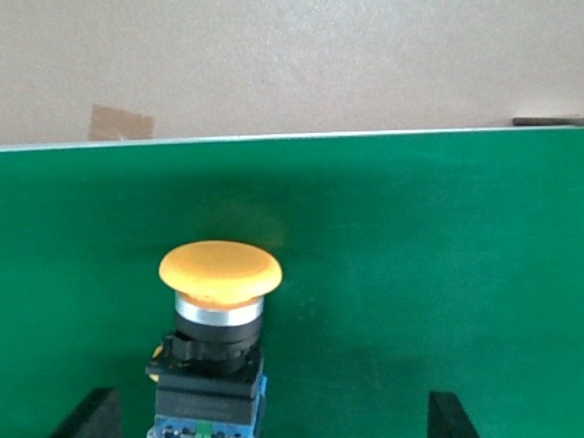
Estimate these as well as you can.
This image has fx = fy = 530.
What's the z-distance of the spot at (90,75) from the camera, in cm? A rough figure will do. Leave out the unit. 24
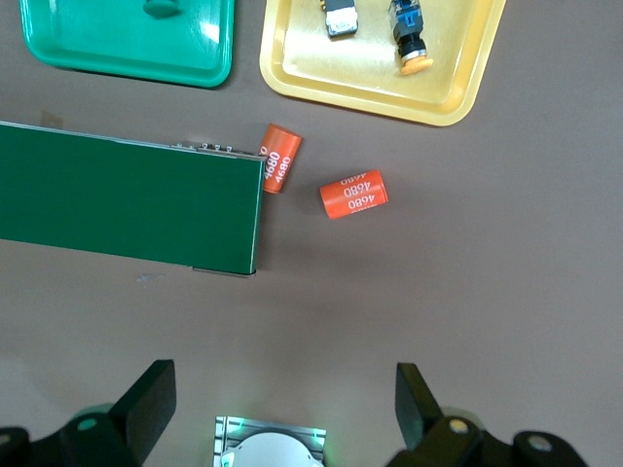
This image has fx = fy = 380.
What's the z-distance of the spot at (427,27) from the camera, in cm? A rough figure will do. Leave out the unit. 45
